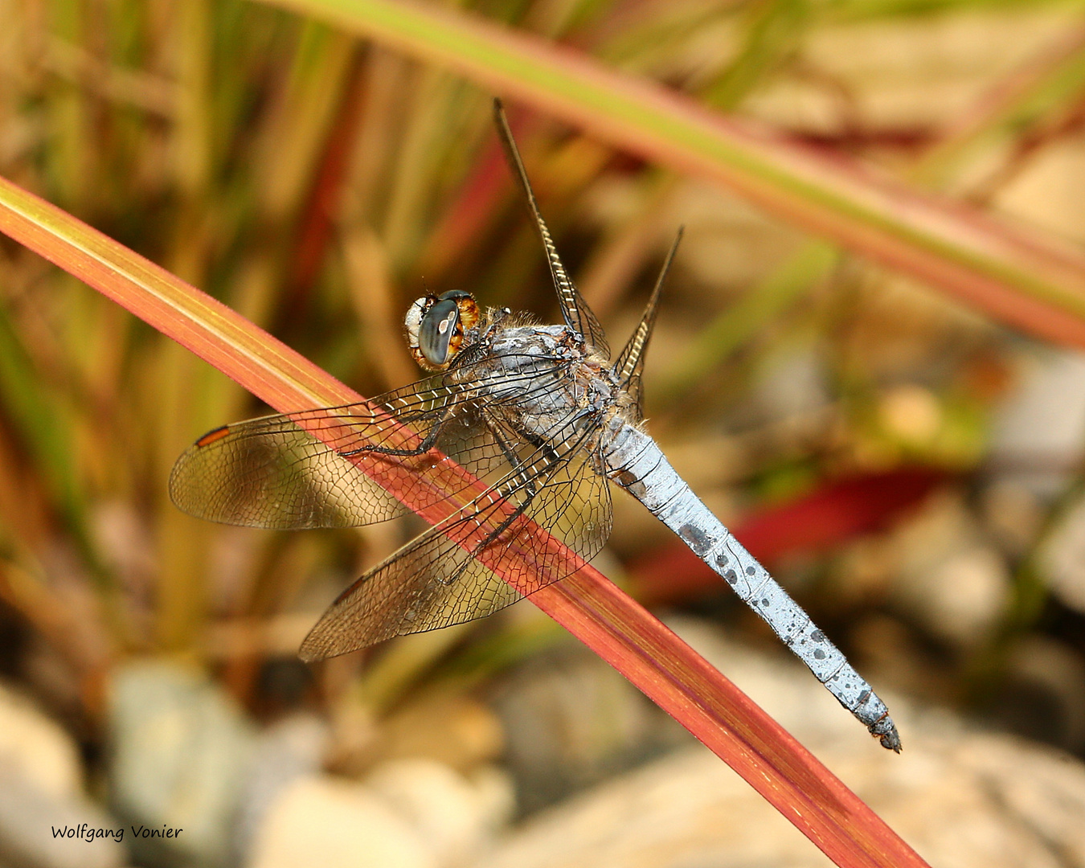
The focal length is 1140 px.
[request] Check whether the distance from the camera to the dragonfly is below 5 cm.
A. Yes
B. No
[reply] B
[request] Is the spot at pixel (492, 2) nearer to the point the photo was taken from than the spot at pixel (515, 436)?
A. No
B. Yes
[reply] A
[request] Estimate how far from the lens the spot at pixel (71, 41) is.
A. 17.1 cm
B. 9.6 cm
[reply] B
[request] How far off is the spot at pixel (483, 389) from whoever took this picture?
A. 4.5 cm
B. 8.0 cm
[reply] B
